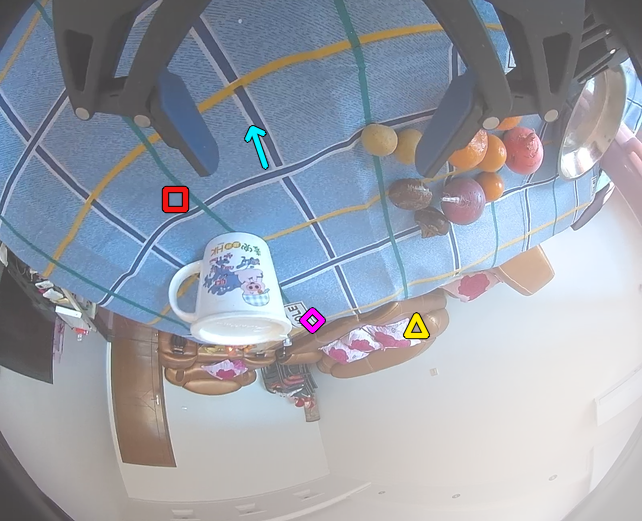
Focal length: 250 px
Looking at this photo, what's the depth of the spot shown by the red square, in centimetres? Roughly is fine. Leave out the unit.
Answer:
18
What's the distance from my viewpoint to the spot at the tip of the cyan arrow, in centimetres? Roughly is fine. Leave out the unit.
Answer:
15
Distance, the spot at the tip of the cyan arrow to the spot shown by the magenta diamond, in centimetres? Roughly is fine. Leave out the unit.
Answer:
27
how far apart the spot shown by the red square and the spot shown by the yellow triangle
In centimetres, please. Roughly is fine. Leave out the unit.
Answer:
246
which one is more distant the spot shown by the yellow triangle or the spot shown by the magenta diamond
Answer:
spot shown by the yellow triangle
